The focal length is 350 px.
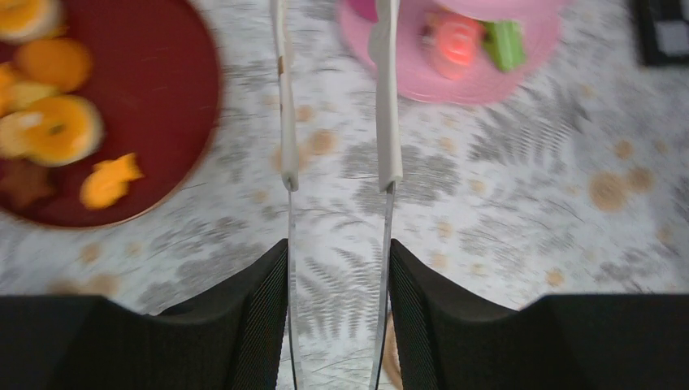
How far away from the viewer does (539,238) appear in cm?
39.1

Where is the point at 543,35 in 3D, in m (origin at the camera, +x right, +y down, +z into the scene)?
(0.229, -0.190, 0.401)

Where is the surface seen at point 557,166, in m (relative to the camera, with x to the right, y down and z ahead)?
(0.245, -0.037, 0.401)

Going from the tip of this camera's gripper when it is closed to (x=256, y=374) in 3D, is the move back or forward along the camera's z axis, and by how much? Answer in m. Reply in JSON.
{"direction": "back", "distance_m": 0.061}

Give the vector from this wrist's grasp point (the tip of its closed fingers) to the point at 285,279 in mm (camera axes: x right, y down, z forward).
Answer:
(-20, 11, -20)

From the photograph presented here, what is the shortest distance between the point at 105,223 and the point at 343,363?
0.289 meters

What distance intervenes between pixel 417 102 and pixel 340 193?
0.138 m

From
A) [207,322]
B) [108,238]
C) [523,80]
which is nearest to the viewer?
[207,322]

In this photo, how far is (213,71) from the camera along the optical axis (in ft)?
1.294

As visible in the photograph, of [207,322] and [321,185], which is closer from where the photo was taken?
[207,322]

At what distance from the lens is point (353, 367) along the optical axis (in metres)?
0.368

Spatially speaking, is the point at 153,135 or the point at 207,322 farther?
the point at 153,135

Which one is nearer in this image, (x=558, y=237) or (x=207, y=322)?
(x=207, y=322)

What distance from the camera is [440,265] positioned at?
0.383 metres

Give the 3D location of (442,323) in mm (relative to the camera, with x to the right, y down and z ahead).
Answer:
(18, 24, 66)

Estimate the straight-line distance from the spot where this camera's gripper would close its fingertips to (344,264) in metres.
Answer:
0.236

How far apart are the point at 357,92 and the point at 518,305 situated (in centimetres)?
30.0

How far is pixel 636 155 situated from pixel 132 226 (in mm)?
579

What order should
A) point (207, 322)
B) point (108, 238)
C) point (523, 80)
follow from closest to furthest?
point (207, 322) < point (108, 238) < point (523, 80)

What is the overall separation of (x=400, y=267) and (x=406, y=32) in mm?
370

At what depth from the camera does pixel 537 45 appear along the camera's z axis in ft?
1.315

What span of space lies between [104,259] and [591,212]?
54.4 centimetres

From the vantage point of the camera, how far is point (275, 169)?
1.274ft

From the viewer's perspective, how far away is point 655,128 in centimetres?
41.1

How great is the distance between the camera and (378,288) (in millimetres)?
378

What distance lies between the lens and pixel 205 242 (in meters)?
0.377

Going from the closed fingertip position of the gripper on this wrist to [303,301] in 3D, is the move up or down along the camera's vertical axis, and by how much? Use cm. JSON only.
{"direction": "down", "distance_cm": 9.1}
